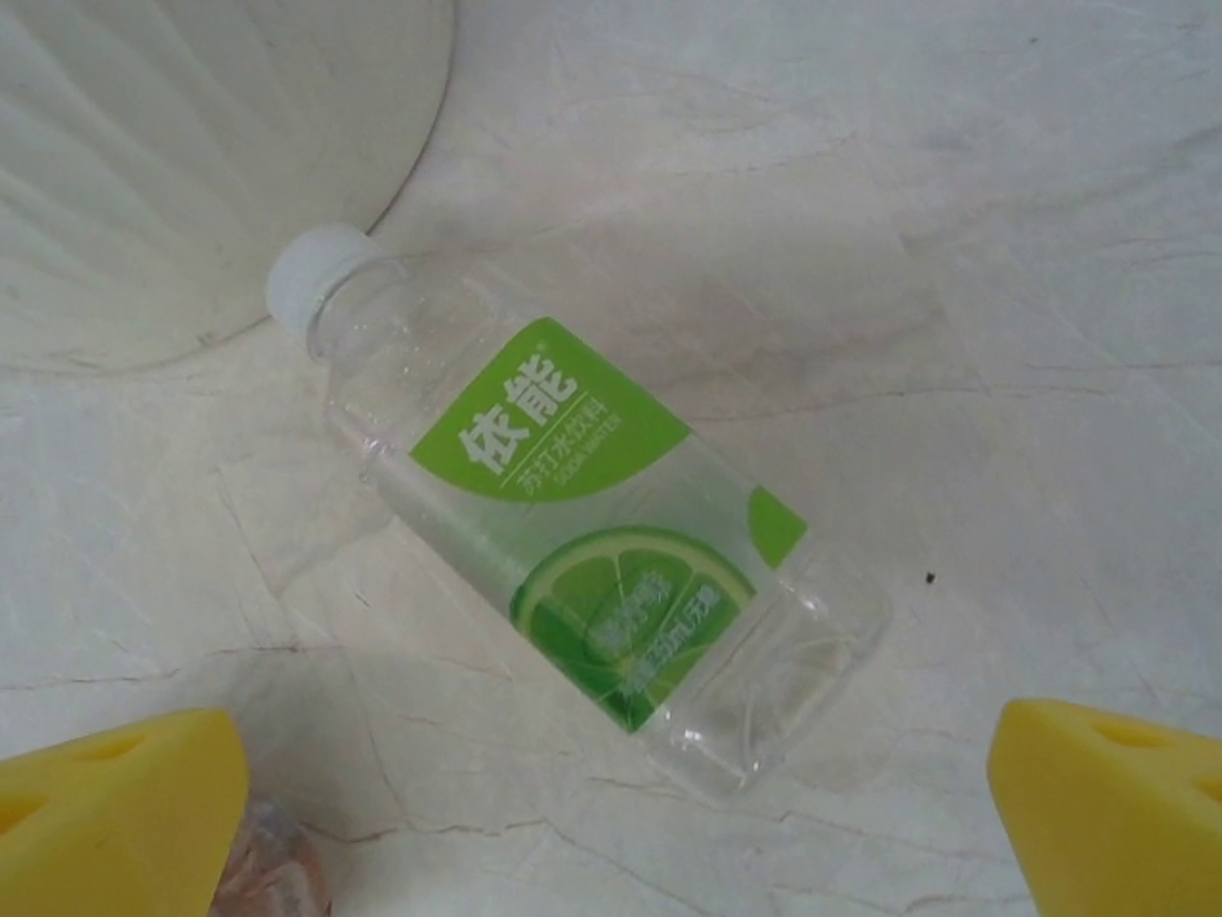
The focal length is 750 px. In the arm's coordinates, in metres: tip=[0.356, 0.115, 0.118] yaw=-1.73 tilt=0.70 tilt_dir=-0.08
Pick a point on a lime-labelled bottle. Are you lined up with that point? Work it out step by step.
Lime-labelled bottle: pixel (659, 574)
Going straight down, the gripper lands at: (632, 710)
Error right in the image ~ 0.006 m
Error up in the image ~ 0.025 m
Image right, in the arm's axes = (cos(yaw), sin(yaw)) = (cos(-1.73), sin(-1.73)) = (-0.159, -0.987)
Image up, in the arm's axes = (-sin(yaw), cos(yaw)) = (0.987, -0.159)
Move = error right * image right + error up * image up = 0.006 * (-0.159, -0.987) + 0.025 * (0.987, -0.159) = (0.024, -0.010) m
New position = tip + move = (0.356, 0.115) + (0.024, -0.010) = (0.380, 0.105) m
Length of the move = sqrt(0.024**2 + (-0.010)**2) = 0.026 m
Lined up (within 0.02 m)? 0.026 >= 0.02, so no
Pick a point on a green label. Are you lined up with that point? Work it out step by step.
Green label: pixel (548, 425)
Going straight down, the gripper lands at: (632, 710)
Error right in the image ~ -0.015 m
Error up in the image ~ 0.055 m
Image right, in the arm's axes = (cos(yaw), sin(yaw)) = (cos(-1.73), sin(-1.73)) = (-0.159, -0.987)
Image up, in the arm's axes = (-sin(yaw), cos(yaw)) = (0.987, -0.159)
Move = error right * image right + error up * image up = -0.015 * (-0.159, -0.987) + 0.055 * (0.987, -0.159) = (0.057, 0.006) m
New position = tip + move = (0.356, 0.115) + (0.057, 0.006) = (0.413, 0.121) m
Length of the move = sqrt(0.057**2 + 0.006**2) = 0.057 m
Lined up (within 0.02 m)? 0.057 >= 0.02, so no
